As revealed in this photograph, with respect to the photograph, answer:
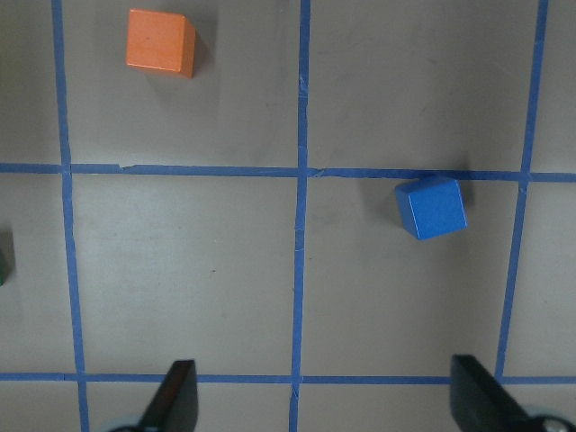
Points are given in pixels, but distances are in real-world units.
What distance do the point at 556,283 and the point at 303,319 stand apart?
28.7 cm

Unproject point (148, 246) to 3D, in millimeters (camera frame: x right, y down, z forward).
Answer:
(-152, 32, 451)

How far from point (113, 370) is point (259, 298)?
0.616ft

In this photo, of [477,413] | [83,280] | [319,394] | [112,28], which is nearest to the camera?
[477,413]

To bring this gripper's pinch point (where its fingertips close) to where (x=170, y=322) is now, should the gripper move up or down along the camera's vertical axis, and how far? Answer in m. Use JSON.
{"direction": "down", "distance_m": 0.062}

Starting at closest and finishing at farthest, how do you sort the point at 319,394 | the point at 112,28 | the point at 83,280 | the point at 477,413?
the point at 477,413
the point at 112,28
the point at 83,280
the point at 319,394

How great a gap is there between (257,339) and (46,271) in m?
0.24

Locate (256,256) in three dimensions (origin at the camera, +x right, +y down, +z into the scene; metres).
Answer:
(-0.037, 0.045, 0.456)

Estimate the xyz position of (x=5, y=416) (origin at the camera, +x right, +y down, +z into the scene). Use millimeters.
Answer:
(-333, 235, 485)

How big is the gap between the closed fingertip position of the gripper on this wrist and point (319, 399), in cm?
36.5

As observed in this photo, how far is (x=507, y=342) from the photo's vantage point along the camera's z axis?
0.48 meters

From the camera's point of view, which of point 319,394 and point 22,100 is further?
point 319,394

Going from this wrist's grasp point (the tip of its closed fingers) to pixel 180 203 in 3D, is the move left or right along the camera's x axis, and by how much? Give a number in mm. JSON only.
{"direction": "left", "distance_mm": 128}

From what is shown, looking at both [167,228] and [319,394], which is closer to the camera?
[167,228]

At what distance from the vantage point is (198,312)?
1.531 feet

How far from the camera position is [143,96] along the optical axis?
1.388 ft

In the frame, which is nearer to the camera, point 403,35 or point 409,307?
point 403,35

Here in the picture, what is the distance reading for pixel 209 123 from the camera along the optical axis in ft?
1.41

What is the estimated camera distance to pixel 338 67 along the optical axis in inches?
16.60

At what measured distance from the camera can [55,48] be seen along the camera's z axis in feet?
1.35

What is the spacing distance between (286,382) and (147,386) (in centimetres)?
16.1

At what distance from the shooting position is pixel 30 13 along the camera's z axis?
40.6 centimetres

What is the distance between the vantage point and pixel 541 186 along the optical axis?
1.470 ft

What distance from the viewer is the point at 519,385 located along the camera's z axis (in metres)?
0.49

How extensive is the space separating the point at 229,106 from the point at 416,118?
7.55 inches

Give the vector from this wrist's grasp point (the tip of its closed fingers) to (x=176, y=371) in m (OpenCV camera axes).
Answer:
(-0.048, -0.007, -0.025)

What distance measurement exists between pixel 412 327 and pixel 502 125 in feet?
0.78
